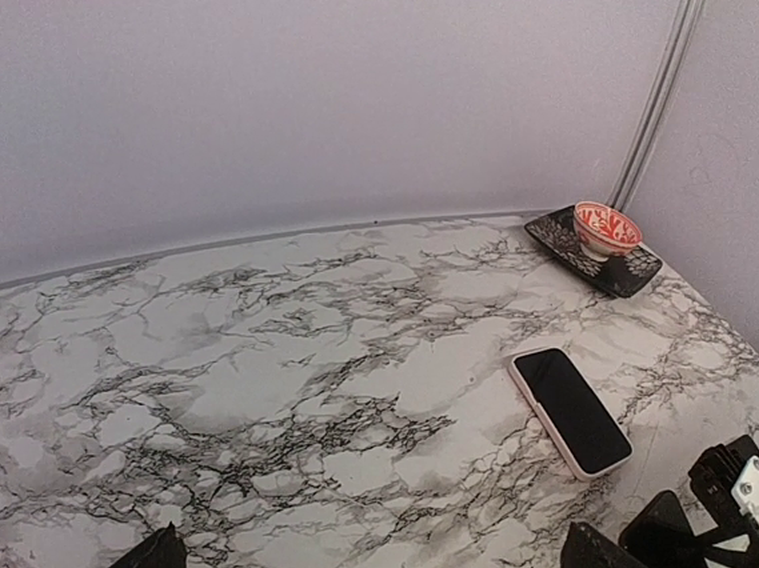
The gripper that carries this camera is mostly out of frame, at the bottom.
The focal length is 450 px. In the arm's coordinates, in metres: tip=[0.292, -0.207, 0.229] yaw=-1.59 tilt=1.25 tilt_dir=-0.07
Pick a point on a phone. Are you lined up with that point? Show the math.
Phone: at (590, 439)
Going straight down, the gripper lands: below the image
Gap right in the image ≈ 0.237 m
Gap up in the image ≈ 0.168 m
Image right, in the arm's axes = (cos(yaw), sin(yaw)) = (cos(-1.59), sin(-1.59)) = (-0.019, -1.000)
Image up, in the arm's axes = (-sin(yaw), cos(yaw)) = (1.000, -0.019)
Move = gap right × image right + gap up × image up = 0.237 × (-0.019, -1.000) + 0.168 × (1.000, -0.019) = (0.163, -0.240) m
New position = tip + move = (0.292, -0.207) + (0.163, -0.240) = (0.455, -0.447) m
Length of the move = √(0.163² + (-0.240)²) = 0.290 m
Lined up (within 0.02 m)? 0.290 ≥ 0.02, so no
